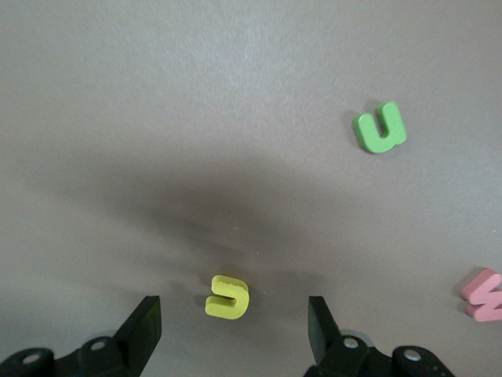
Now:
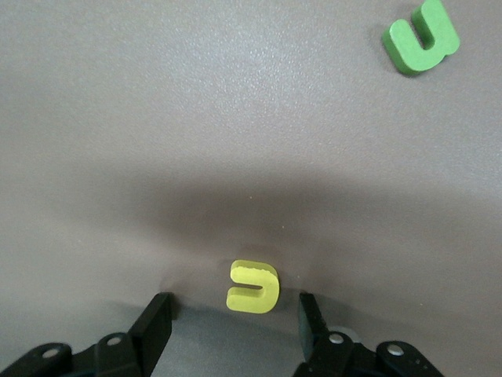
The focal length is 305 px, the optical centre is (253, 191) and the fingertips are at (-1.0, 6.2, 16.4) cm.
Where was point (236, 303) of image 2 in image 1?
[213, 309]
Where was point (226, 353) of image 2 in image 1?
[199, 347]
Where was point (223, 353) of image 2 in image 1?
[197, 347]
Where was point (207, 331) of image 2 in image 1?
[186, 329]
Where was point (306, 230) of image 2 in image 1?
[275, 258]
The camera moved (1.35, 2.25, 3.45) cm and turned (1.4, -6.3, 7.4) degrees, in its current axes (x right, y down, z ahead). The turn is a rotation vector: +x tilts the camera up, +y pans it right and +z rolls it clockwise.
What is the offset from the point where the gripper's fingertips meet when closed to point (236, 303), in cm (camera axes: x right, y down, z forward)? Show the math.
Match in image 1: (213, 309)
Lens distortion: small
Corrected for the turn = (213, 309) rotated by (-1.4, 6.3, -7.4) degrees = (262, 319)
Shift in x = 262 - 236 = 26 px
Pixels from centre = 262 - 253 = 9 px
Depth = (focal length · move right - pixels from centre · move ahead) / shift = (305 · 1.35 - 9 · 3.45) / 26 = (411.75 - 31.05) / 26 = 380.7 / 26 = 14.6 cm
Right of the camera = (x - centre x) · depth / focal length = (236 - 253) · 14.6 / 305 = -0.8 cm
Down from the camera = (y - centre y) · depth / focal length = (303 - 191) · 14.6 / 305 = 5.4 cm
From the fingertips = (right, down, depth) - fingertips = (-0.8, 5.4, 14.6) - (-1.0, 6.2, 16.4) = (0.2, -0.8, -1.8) cm
Would the fingertips close on that exact spot? yes
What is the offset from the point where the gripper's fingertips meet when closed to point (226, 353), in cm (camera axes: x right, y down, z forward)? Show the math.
Match in image 1: (199, 347)
Lens distortion: small
Corrected for the turn = (199, 347) rotated by (-1.4, 6.3, -7.4) degrees = (253, 358)
Shift in x = 253 - 226 = 27 px
Pixels from centre = 253 - 253 = 0 px
Depth = (focal length · move right - pixels from centre · move ahead) / shift = (305 · 1.35 - 0 · 3.45) / 27 = (411.75 - 0) / 27 = 411.75 / 27 = 15.2 cm
Right of the camera = (x - centre x) · depth / focal length = (226 - 253) · 15.2 / 305 = -1.3 cm
Down from the camera = (y - centre y) · depth / focal length = (353 - 191) · 15.2 / 305 = 8.1 cm
From the fingertips = (right, down, depth) - fingertips = (-1.3, 8.1, 15.2) - (-1.0, 6.2, 16.4) = (-0.3, 1.9, -1.2) cm
Would the fingertips close on that exact spot? no
